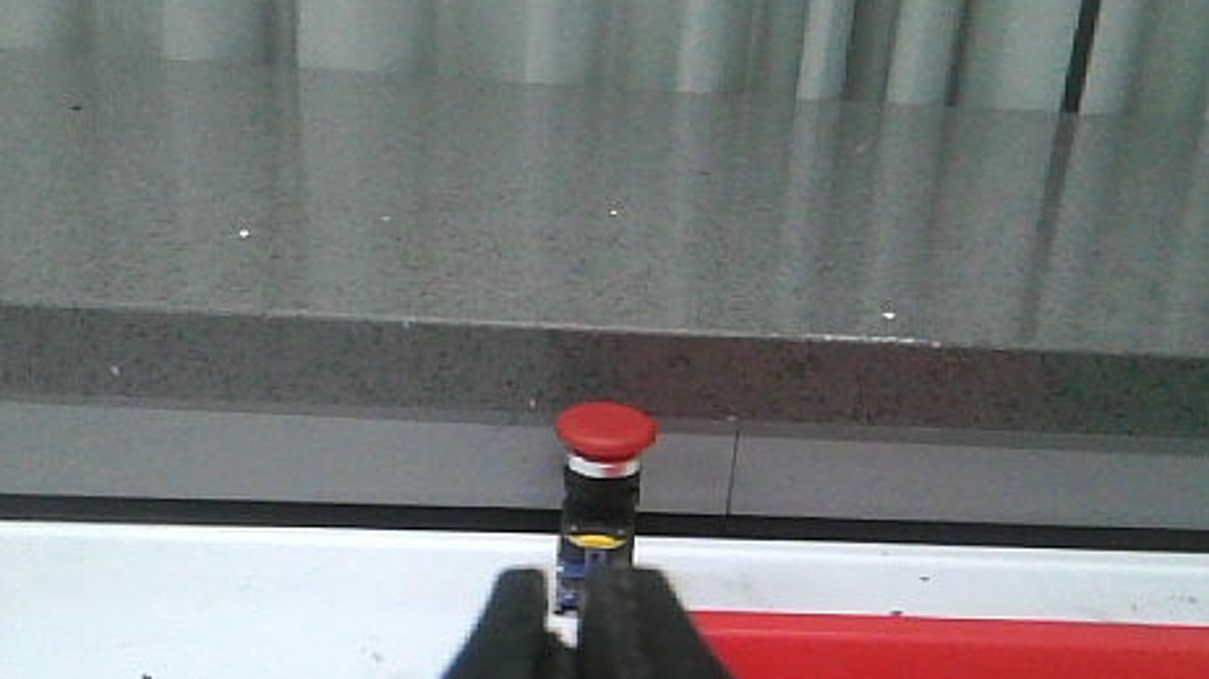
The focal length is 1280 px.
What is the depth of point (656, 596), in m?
0.11
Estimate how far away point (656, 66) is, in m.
1.03
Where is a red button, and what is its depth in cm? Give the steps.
Position in the image: (599, 432)
Edge pixels: (557, 430), (656, 430)
Apparent size = 656 - 557 = 99 px
True size: about 3.7 cm
Distance from the camera = focal length * true size / apparent size = 1280 * 3.7 / 99 = 47.8 cm
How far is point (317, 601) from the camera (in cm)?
49.3
